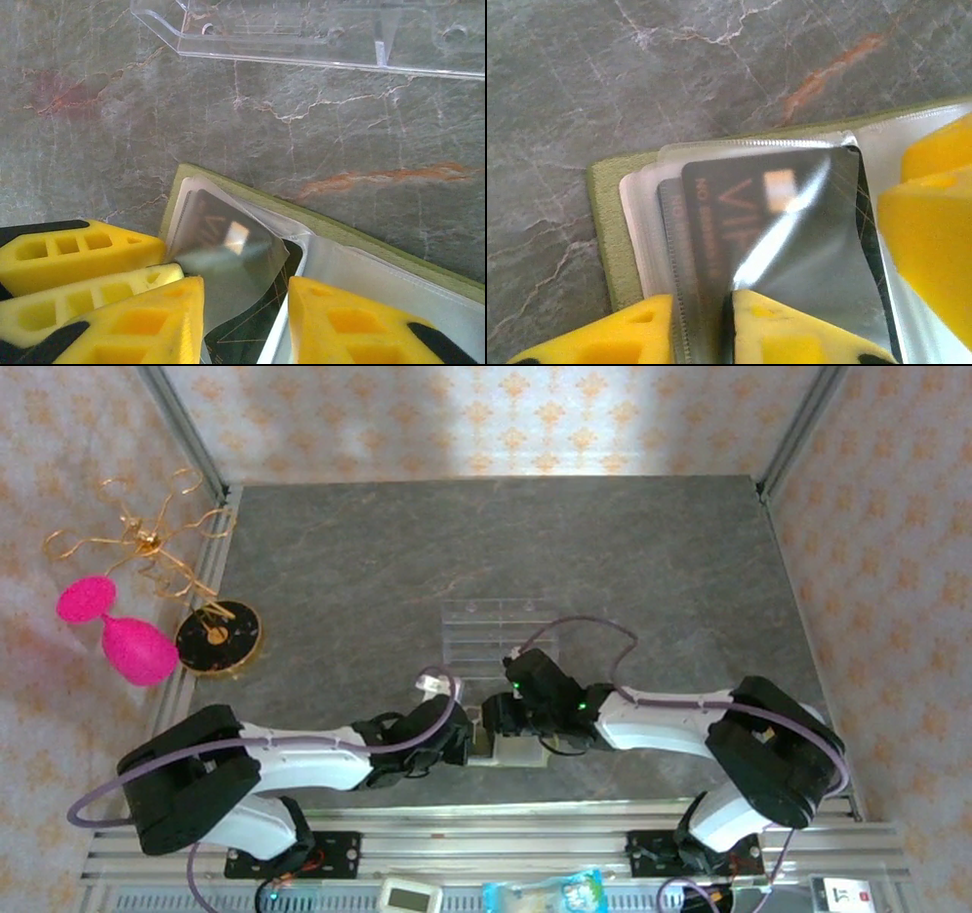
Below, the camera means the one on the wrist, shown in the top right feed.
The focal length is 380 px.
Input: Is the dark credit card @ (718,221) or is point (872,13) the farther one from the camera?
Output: point (872,13)
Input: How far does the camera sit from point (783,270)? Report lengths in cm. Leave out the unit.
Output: 10.7
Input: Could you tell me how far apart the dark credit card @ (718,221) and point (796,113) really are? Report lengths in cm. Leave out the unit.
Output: 4.7
